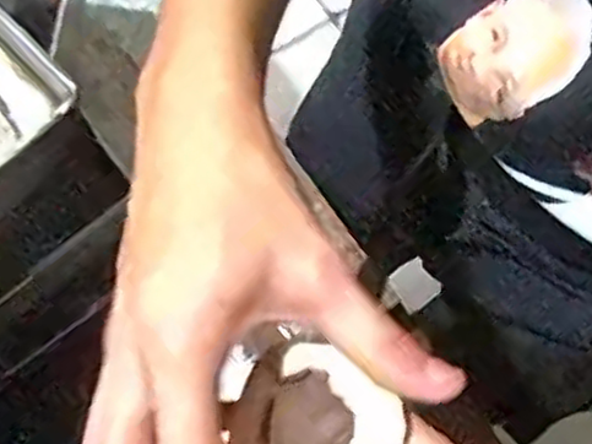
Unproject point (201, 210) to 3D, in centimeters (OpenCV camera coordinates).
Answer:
(-3.3, -0.4, 29.9)

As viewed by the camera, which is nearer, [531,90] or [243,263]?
[243,263]

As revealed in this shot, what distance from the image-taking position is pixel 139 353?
0.29m

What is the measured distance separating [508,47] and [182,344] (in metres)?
0.18

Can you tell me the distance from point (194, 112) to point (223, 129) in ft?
0.05

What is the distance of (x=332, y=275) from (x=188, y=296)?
0.168ft

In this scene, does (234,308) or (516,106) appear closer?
(234,308)

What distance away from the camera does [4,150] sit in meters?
0.48

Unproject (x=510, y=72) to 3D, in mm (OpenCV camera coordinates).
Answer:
(86, -59, 341)

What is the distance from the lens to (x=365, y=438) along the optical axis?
11.72 inches

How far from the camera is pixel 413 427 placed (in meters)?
0.30

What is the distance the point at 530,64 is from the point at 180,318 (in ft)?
0.55

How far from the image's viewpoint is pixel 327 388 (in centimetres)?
30.5

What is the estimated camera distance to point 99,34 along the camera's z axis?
760mm

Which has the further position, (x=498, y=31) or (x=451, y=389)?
(x=498, y=31)

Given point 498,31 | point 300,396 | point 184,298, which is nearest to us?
point 184,298

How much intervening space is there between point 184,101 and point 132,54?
17.57 inches

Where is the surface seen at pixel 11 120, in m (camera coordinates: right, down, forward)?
(-0.161, -0.057, 0.483)

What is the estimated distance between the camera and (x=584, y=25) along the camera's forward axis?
1.047ft

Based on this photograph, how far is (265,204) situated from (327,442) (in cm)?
8.6

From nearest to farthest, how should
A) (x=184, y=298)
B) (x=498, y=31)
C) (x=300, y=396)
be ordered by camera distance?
1. (x=184, y=298)
2. (x=300, y=396)
3. (x=498, y=31)

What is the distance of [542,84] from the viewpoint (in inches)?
12.87

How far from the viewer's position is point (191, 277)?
0.29 meters
